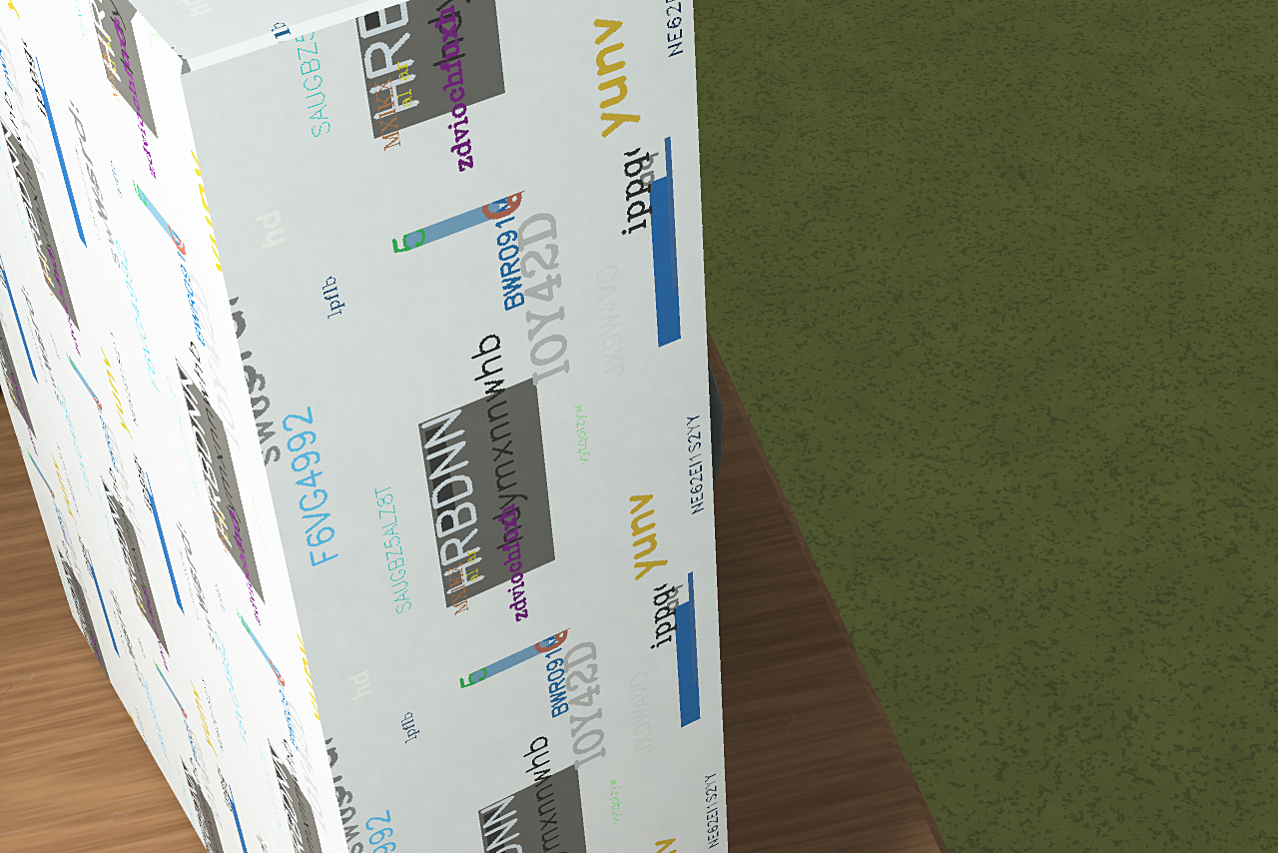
<question>what is distance of point (277, 391) to the camera
Answer in a sentence.</question>
<answer>Relative to the camera, point (277, 391) sits at a depth of 217 mm.</answer>
<question>Which is further off, point (697, 474) or point (1057, 625)? Answer in a sentence.</question>
<answer>Comparing point (697, 474) with point (1057, 625), the object at greater depth is point (1057, 625).</answer>
<question>Is point (1246, 450) nearer the camera than point (712, 575), or is it the reverse? Answer in a sentence.</question>
<answer>Between point (1246, 450) and point (712, 575), the one more in the foreground is point (712, 575).</answer>
<question>Can you tell how far point (420, 724) is from the camera? Tell me briefly.</question>
<answer>The picture puts point (420, 724) at a depth of 255 mm.</answer>
